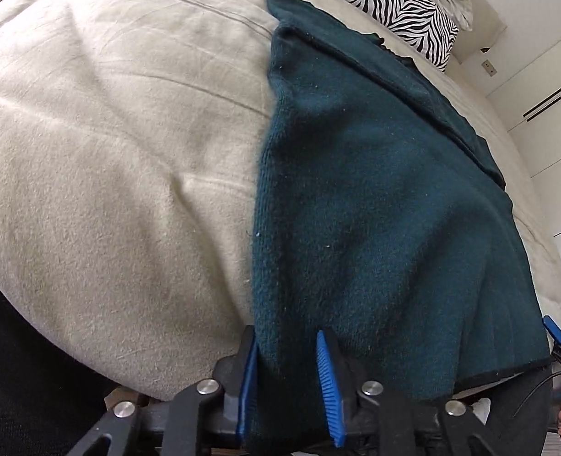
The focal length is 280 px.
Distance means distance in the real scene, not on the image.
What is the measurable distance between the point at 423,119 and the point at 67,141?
37.8 centimetres

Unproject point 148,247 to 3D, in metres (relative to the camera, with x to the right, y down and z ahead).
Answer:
(-0.052, 0.007, 0.101)

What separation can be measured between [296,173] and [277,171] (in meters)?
0.013

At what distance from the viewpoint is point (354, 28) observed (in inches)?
16.60

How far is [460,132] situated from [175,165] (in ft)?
1.451

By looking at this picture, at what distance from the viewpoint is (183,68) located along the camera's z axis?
0.154 meters

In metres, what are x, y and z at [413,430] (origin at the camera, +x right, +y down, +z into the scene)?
(0.037, 0.054, 0.056)

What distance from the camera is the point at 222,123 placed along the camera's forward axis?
0.490ft

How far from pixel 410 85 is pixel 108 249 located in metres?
0.397

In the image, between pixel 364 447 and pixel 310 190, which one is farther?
pixel 310 190

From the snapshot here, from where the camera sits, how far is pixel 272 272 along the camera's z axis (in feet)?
0.380

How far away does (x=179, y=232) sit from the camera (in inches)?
4.35

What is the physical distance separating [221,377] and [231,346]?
0.077 feet

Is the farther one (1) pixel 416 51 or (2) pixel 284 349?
(1) pixel 416 51

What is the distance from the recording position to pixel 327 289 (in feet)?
0.419

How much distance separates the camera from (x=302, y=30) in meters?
0.247

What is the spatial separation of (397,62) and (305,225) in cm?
39.2

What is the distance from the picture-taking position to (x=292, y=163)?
15.3cm

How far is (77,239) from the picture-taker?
89mm

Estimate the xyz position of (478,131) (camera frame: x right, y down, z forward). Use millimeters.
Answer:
(509, -271, 569)

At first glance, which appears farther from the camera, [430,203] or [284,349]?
[430,203]

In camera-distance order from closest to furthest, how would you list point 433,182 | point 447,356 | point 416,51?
point 447,356
point 433,182
point 416,51

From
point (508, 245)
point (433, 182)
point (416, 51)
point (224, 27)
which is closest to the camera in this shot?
point (224, 27)
